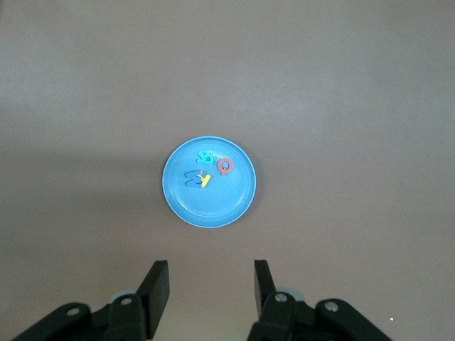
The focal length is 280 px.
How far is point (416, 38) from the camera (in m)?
0.561
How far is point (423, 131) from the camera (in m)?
0.591
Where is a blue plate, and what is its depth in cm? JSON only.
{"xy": [209, 175], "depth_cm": 59.4}
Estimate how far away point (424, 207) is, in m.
0.618
